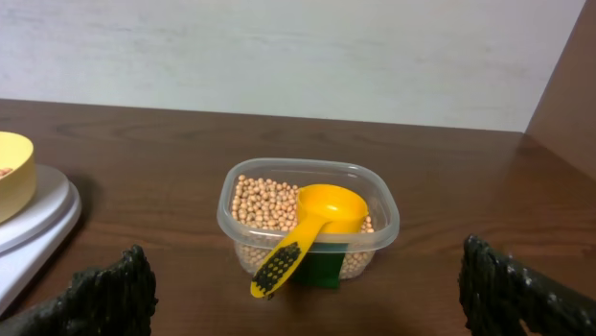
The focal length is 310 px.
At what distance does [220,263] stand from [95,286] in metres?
0.239

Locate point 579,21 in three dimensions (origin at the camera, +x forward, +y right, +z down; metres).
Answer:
(0.560, 0.513, -0.267)

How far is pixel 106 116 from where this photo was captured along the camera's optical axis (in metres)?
0.547

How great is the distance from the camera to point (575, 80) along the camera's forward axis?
0.563 m

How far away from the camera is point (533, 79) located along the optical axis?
61.3 centimetres

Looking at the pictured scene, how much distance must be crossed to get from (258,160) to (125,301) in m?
0.249

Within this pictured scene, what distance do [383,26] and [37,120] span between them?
0.607 meters

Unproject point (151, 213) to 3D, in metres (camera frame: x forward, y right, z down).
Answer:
(0.352, -0.165, 0.052)

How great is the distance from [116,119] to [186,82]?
0.137 m

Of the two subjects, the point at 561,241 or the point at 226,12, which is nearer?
the point at 561,241

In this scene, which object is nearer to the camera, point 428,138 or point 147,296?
point 147,296

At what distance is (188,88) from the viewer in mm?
576

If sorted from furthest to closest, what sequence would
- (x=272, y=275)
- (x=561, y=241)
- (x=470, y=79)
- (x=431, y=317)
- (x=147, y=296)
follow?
(x=470, y=79) > (x=561, y=241) > (x=431, y=317) > (x=272, y=275) > (x=147, y=296)

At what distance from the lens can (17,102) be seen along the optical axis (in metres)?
0.559

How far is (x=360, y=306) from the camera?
0.910ft

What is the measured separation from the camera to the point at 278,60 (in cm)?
56.3

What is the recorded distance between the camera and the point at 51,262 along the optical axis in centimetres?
28.6

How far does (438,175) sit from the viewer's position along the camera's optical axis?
48.9cm

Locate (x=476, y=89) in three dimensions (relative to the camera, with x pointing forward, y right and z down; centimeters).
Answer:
(61.8, 35.9, -15.7)

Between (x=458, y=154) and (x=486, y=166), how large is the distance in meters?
0.050

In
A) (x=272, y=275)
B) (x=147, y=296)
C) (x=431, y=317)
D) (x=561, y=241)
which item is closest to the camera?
(x=147, y=296)

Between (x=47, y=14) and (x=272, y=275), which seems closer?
(x=272, y=275)

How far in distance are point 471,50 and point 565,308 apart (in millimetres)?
635
